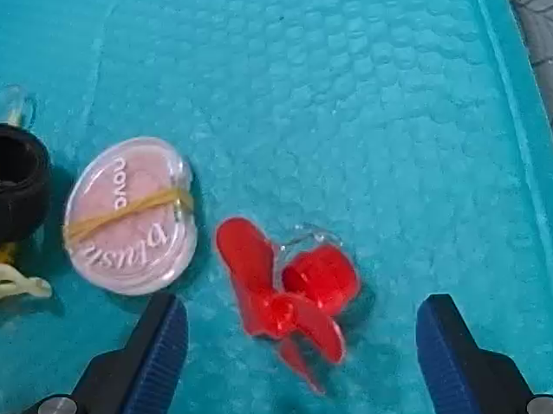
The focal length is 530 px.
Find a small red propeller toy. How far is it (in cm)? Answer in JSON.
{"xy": [320, 282], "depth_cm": 13.9}
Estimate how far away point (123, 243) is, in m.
0.17
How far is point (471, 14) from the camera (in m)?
0.17
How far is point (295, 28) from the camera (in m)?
0.19
